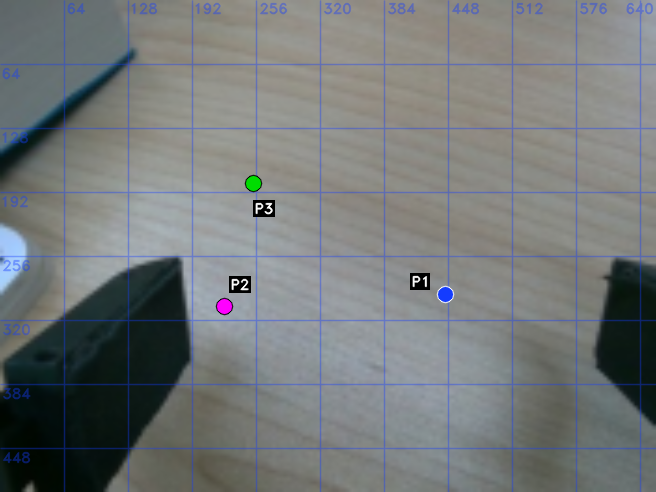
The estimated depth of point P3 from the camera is 13 cm.
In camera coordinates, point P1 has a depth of 12 cm.
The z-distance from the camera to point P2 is 12 cm.
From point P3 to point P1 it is 6 cm.
